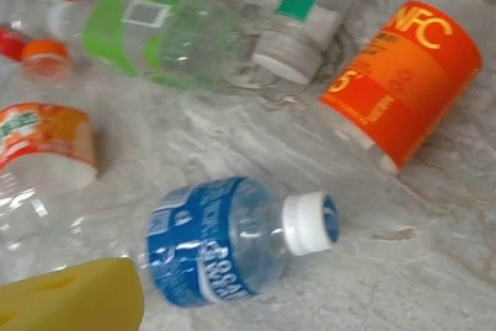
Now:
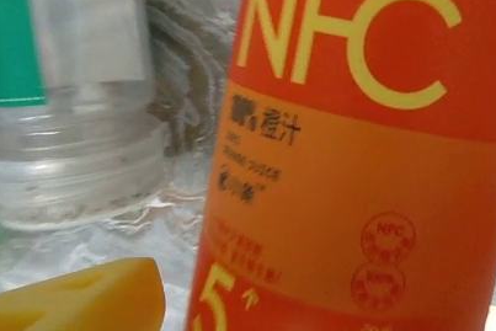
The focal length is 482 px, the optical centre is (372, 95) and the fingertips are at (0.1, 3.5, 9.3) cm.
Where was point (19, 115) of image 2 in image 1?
[289, 21]
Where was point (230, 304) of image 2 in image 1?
[351, 78]
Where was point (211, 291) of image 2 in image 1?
[345, 76]
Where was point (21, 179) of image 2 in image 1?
[277, 40]
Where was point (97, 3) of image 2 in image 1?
[325, 12]
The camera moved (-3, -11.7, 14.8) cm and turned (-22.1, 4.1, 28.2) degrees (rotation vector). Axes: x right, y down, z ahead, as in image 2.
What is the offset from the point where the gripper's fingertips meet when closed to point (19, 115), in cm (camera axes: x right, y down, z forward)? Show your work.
In image 1: (289, 21)
Lens distortion: small
Corrected for the turn = (289, 21) rotated by (22.1, -4.1, -28.2) degrees = (162, -119)
Disparity in y = -119 - 115 = -234 px
Pixels from centre = -119 - 95 = -214 px
Depth = (focal length · move down - pixels from centre · move ahead) / disparity = (482 · (-11.7) - (-214) · 14.8) / (-234) = (-5639.4 - (-3167.2)) / (-234) = -2472.2 / (-234) = 10.6 cm
Right of the camera = (x - centre x) · depth / focal length = (19 - 372) · 10.6 / 482 = -7.8 cm
Down from the camera = (y - centre y) · depth / focal length = (115 - 95) · 10.6 / 482 = 0.4 cm
Offset = (right, down, depth) - fingertips = (-7.8, 0.4, 10.6) - (0.1, 3.5, 9.3) = (-7.9, -3.1, 1.3) cm
Would closing now pinch that exact spot? no
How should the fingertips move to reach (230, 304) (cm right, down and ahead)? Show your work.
In image 1: (351, 78)
Lens distortion: small
Corrected for the turn = (351, 78) rotated by (22.1, -4.1, -28.2) degrees = (260, -91)
Disparity in y = -91 - 304 = -395 px
Pixels from centre = -91 - 95 = -186 px
Depth = (focal length · move down - pixels from centre · move ahead) / disparity = (482 · (-11.7) - (-186) · 14.8) / (-395) = (-5639.4 - (-2752.8)) / (-395) = -2886.6 / (-395) = 7.3 cm
Right of the camera = (x - centre x) · depth / focal length = (230 - 372) · 7.3 / 482 = -2.2 cm
Down from the camera = (y - centre y) · depth / focal length = (304 - 95) · 7.3 / 482 = 3.2 cm
Offset = (right, down, depth) - fingertips = (-2.2, 3.2, 7.3) - (0.1, 3.5, 9.3) = (-2.3, -0.3, -2.0) cm
Would closing now pinch that exact spot? maybe
